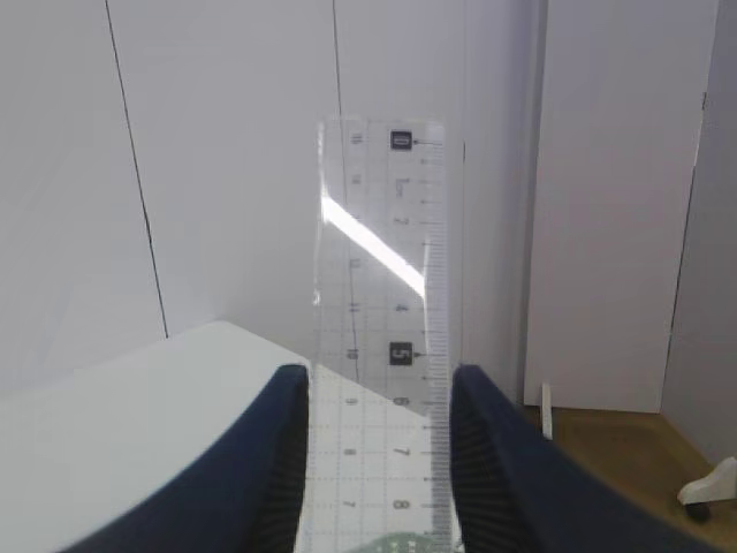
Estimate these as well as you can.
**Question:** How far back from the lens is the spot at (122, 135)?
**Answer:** about 80.6 cm

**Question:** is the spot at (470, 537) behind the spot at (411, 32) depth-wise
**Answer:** no

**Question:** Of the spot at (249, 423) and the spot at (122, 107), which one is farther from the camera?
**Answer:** the spot at (122, 107)

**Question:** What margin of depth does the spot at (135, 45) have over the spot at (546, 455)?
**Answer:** about 70.9 cm

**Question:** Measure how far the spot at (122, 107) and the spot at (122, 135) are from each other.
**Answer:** about 3.8 cm

